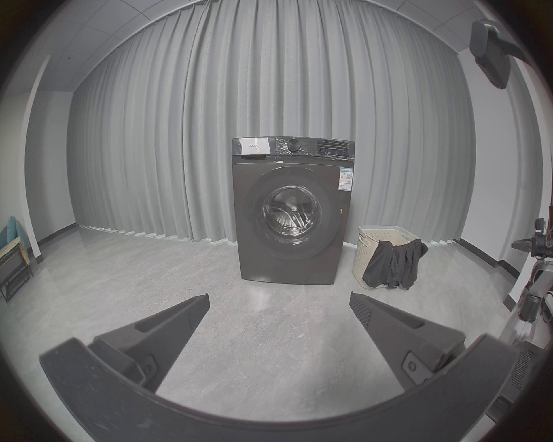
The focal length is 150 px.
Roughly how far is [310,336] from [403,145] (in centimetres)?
165.8

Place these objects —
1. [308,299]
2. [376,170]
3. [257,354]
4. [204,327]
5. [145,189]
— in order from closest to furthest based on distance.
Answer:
[257,354], [204,327], [308,299], [376,170], [145,189]

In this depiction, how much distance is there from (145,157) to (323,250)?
1.83 meters

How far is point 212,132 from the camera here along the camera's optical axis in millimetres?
1136

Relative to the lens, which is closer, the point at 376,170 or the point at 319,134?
the point at 319,134

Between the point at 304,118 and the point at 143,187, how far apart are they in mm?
1773

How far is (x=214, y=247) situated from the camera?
4.452 ft

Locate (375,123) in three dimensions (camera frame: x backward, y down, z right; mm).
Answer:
(-982, -829, 845)

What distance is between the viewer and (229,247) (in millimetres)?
1371

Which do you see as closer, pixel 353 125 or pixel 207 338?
pixel 207 338

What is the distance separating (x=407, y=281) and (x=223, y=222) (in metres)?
1.56

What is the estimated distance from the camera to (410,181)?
114.9cm

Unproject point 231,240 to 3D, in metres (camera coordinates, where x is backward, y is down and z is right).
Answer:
(-1.414, 0.188, -0.427)

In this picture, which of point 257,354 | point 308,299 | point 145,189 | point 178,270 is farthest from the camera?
point 145,189

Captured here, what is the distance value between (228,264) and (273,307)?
530 mm

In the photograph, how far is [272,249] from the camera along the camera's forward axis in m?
0.83

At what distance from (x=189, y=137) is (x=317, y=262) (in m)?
1.44

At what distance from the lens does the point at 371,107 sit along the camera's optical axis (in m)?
0.94

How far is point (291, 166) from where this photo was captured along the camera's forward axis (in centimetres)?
67.7

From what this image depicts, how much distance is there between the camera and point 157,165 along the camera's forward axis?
1190 mm

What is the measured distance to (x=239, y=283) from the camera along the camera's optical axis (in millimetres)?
924

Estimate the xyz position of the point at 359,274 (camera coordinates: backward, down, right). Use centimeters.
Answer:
(-88.1, 36.0, 55.5)

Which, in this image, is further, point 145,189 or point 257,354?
point 145,189
